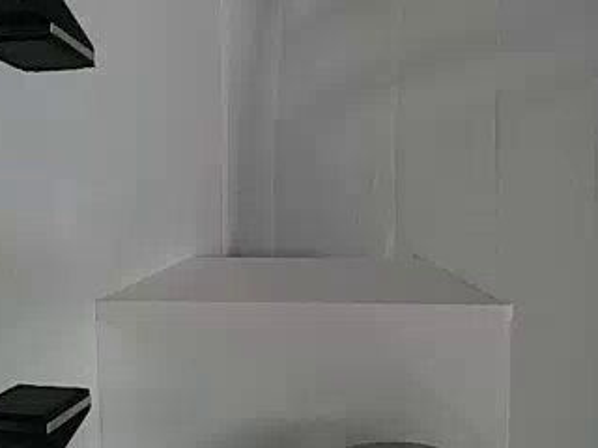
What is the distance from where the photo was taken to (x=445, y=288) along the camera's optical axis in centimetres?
44.8

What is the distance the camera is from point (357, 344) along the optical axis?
0.39 metres

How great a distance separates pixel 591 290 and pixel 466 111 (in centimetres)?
51.7

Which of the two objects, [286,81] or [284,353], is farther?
[286,81]

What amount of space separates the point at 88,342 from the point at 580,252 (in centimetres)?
103.5

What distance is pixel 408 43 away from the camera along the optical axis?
0.95 m

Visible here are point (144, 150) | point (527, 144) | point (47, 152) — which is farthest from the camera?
point (527, 144)

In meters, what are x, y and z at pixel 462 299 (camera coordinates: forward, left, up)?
(0.399, -0.161, -0.075)

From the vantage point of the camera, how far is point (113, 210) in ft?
1.44

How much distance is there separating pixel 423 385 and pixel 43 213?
373mm

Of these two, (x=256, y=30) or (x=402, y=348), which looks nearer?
(x=402, y=348)

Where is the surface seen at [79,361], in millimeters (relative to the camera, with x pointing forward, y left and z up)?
(372, 206, -129)

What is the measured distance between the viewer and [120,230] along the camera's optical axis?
456mm

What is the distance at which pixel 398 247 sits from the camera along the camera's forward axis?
3.170 feet

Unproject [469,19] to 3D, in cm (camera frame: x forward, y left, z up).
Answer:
(94.0, -39.7, 47.5)

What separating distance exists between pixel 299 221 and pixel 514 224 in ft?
1.66

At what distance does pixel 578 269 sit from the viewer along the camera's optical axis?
0.95 m

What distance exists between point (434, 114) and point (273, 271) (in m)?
0.62

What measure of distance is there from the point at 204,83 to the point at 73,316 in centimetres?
56.7

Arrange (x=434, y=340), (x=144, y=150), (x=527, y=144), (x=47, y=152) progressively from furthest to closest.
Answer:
(x=527, y=144) > (x=144, y=150) > (x=434, y=340) > (x=47, y=152)

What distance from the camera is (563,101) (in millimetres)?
940

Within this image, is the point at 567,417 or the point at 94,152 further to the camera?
the point at 567,417

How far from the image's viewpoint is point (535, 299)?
3.148 ft
